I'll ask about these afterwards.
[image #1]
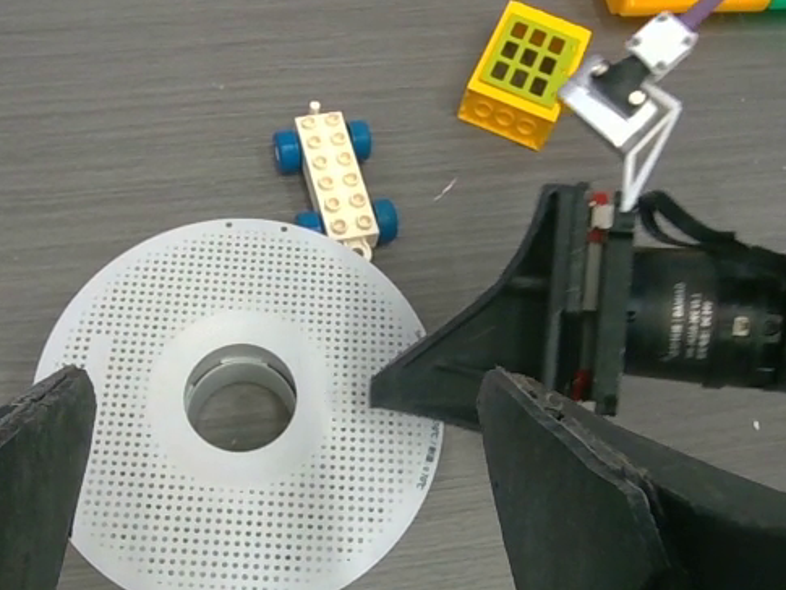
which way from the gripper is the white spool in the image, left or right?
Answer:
Left.
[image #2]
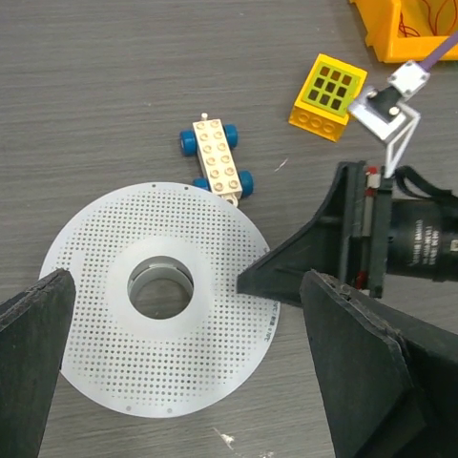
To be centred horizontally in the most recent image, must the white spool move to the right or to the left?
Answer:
Right.
